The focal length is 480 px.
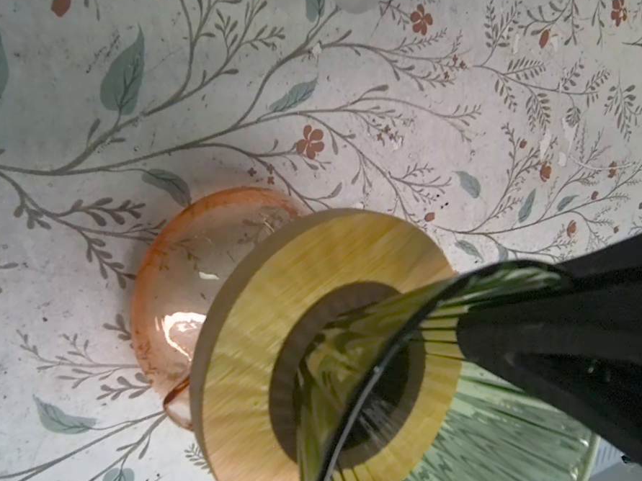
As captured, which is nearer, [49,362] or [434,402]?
[434,402]

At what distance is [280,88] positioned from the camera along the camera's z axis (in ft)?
0.75

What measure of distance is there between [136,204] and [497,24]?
227mm

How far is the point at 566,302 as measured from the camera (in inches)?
4.63

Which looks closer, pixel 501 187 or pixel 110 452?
pixel 110 452

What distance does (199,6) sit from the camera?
0.672ft

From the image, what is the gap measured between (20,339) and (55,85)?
94mm

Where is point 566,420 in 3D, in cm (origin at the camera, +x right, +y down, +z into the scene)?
(7.7, 5.3, 15.2)

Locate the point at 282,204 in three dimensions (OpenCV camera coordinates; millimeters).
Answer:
(-19, -16, 233)

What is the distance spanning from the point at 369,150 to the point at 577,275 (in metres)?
0.16

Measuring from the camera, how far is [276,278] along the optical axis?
133 mm

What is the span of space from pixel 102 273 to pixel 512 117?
0.26 meters

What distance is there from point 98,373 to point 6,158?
0.09 metres

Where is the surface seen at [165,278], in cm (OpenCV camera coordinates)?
(-6.8, 1.6, 21.0)

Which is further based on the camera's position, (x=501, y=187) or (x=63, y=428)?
(x=501, y=187)

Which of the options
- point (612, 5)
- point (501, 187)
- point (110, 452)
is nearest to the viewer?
point (110, 452)

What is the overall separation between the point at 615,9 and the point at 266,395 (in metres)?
0.36

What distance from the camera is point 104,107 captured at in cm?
19.2

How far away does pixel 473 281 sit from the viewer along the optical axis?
127mm

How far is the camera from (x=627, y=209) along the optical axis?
16.09 inches

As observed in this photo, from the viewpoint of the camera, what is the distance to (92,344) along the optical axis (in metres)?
0.20

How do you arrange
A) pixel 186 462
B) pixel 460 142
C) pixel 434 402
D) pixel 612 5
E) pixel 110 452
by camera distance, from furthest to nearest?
1. pixel 612 5
2. pixel 460 142
3. pixel 186 462
4. pixel 110 452
5. pixel 434 402

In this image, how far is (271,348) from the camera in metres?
0.14
